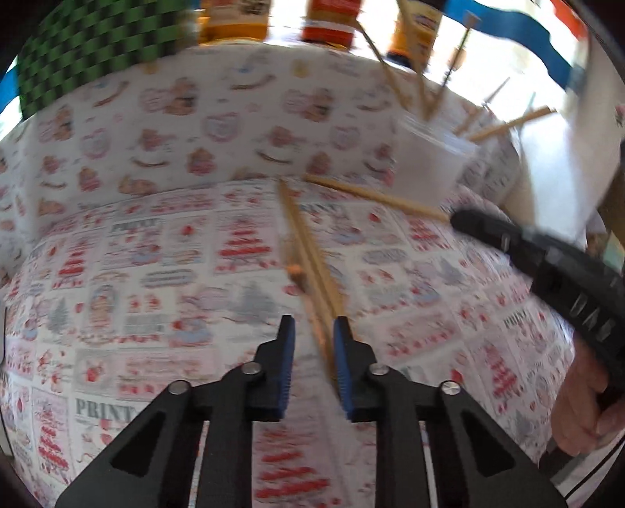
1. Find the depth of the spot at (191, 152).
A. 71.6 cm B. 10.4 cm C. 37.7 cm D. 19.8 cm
D.
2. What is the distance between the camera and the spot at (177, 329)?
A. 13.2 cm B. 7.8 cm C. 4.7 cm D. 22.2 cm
A.
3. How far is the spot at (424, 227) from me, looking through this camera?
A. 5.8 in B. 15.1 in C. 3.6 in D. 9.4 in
D.
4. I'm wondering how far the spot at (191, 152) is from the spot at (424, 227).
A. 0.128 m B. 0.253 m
B.
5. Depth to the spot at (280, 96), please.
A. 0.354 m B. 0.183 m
B.
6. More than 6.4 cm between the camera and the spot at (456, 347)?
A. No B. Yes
B.
